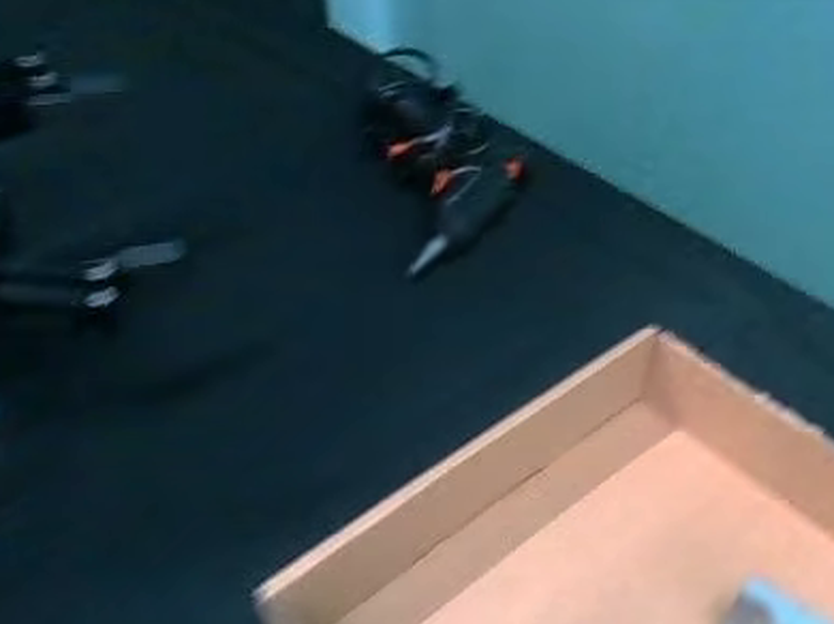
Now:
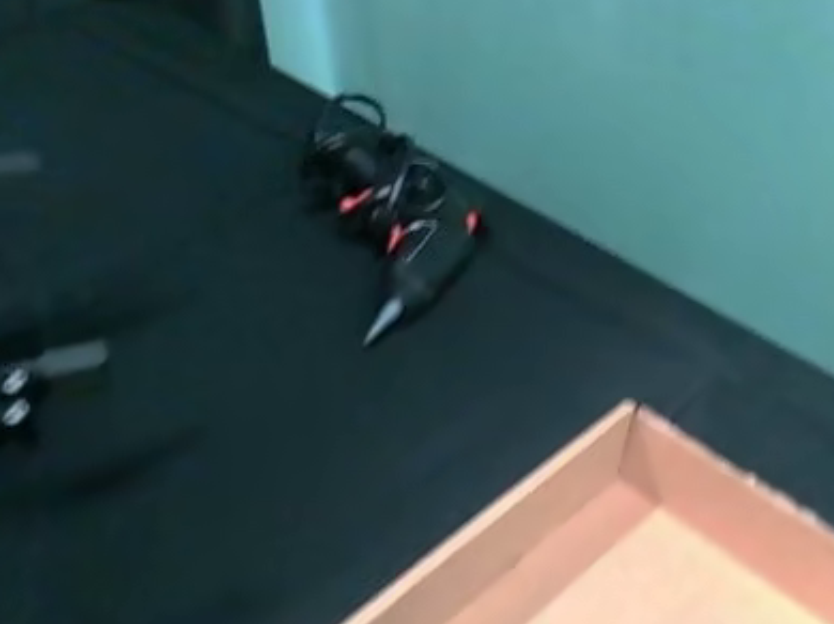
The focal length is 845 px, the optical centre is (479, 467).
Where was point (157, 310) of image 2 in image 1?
[221, 241]
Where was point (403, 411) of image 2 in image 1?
[444, 335]
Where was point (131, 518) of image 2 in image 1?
[196, 417]
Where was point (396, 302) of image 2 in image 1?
[441, 239]
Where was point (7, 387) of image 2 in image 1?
[97, 275]
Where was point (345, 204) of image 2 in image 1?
[395, 149]
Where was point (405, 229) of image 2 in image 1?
[451, 173]
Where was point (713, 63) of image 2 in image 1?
[757, 28]
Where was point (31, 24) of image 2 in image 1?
out of view
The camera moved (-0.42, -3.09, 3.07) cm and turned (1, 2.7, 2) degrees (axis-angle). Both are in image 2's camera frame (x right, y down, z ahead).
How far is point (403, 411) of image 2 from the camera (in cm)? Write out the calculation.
In image 1: (444, 335)
Lens distortion: small
Corrected for the turn = (444, 335) rotated by (-1, -2.7, -2) degrees = (400, 352)
Parallax in y = 352 - 411 = -59 px
Pixels from centre = 352 - 467 = -115 px
Depth = (focal length × move down - pixels from centre × move ahead) / parallax = (845 × (-3.09) - (-115) × 3.07) / (-59) = (-2611.05 - (-353.05)) / (-59) = -2258 / (-59) = 38.3 cm
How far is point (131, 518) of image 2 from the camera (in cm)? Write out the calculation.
In image 1: (196, 417)
Lens distortion: small
Corrected for the turn = (196, 417) rotated by (-1, -2.7, -2) degrees = (150, 442)
Parallax in y = 442 - 518 = -76 px
Pixels from centre = 442 - 467 = -25 px
Depth = (focal length × move down - pixels from centre × move ahead) / parallax = (845 × (-3.09) - (-25) × 3.07) / (-76) = (-2611.05 - (-76.75)) / (-76) = -2534.3 / (-76) = 33.3 cm
